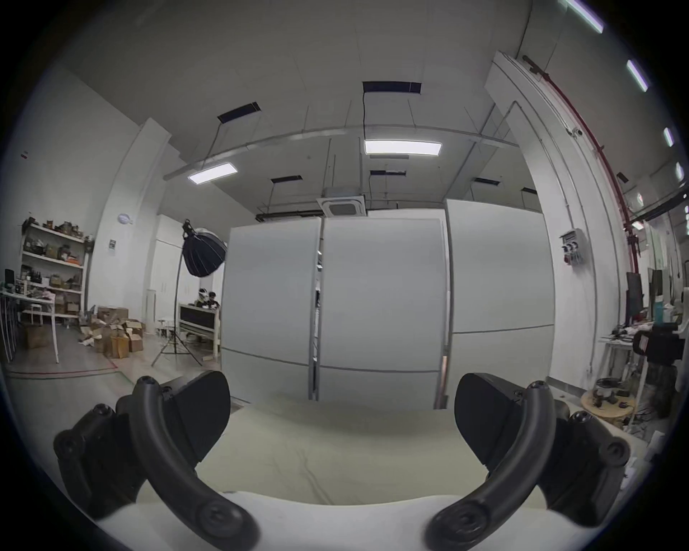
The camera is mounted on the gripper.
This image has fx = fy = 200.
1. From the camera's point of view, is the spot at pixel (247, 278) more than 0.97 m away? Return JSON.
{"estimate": true}
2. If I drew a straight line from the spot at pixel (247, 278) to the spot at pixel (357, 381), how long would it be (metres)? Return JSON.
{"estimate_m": 1.30}
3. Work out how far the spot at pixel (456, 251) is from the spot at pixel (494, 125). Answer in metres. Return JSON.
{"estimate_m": 4.61}
